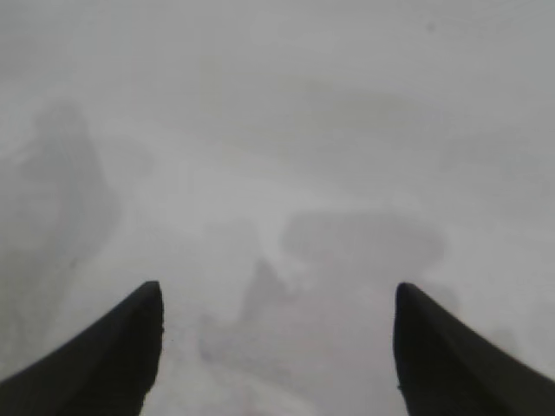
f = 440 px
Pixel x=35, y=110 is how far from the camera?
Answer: Depth: 34.4 cm.
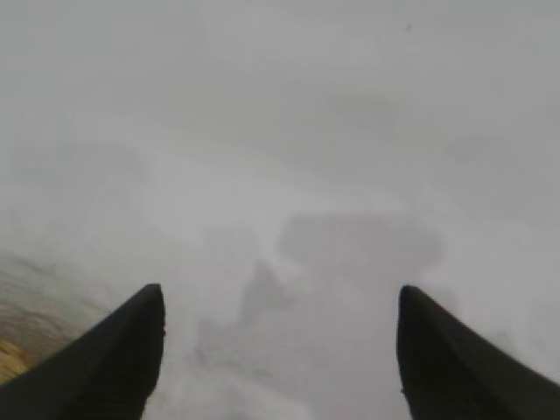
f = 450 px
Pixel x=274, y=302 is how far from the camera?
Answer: Depth: 27.9 cm.
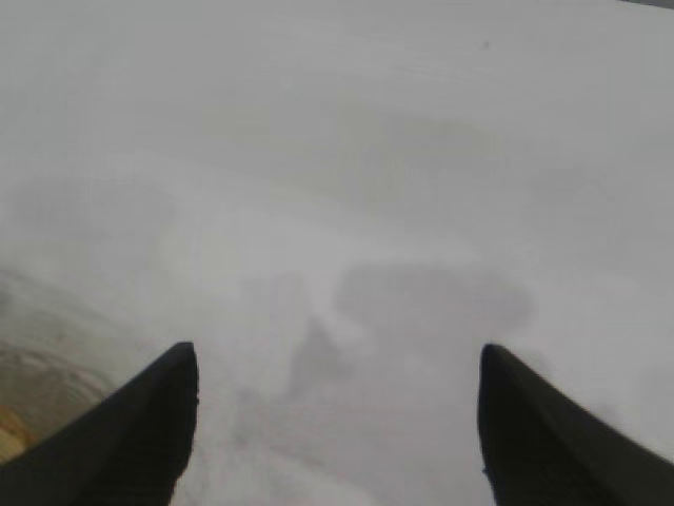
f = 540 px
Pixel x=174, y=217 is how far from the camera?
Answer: Depth: 31.4 cm.
